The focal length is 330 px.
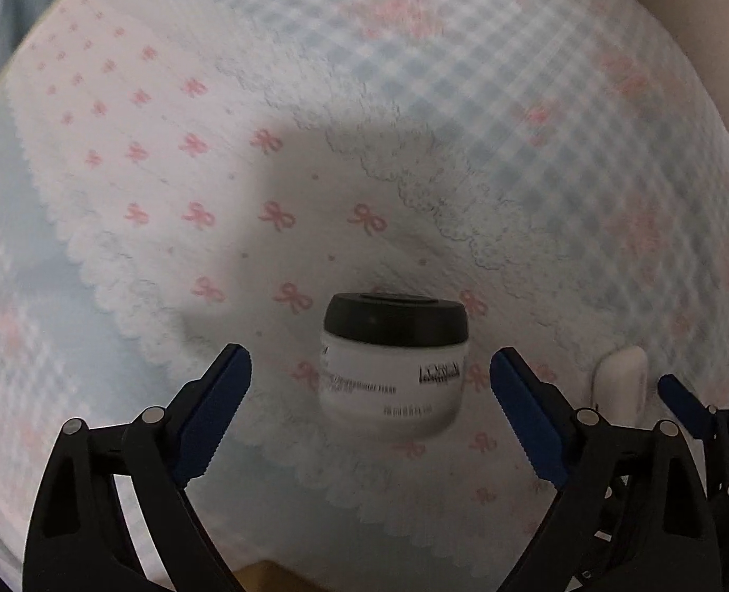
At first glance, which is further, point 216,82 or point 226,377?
point 216,82

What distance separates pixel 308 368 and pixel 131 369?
0.114 metres

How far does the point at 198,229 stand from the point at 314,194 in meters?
0.066

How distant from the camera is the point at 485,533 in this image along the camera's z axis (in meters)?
0.161

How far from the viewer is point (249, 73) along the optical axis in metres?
0.156

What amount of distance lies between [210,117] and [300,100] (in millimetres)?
56

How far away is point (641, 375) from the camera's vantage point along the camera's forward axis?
0.155 metres

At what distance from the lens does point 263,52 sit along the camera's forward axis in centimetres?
15.6

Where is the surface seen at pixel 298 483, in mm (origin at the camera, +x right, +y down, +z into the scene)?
(-37, 107, 160)

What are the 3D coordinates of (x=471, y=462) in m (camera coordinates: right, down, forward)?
(0.060, 0.097, 0.162)

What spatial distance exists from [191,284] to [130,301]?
4.7 cm

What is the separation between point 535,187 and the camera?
160 millimetres

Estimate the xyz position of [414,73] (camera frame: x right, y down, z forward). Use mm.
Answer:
(29, -131, 158)

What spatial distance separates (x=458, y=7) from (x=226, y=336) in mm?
268

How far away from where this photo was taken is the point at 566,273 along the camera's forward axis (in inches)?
6.30

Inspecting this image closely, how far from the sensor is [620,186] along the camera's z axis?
160 mm

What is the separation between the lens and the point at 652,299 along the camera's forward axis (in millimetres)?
160

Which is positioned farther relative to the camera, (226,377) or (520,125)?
(520,125)

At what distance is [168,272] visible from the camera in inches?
6.17

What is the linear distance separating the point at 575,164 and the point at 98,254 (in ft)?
1.011

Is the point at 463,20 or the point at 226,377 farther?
the point at 463,20
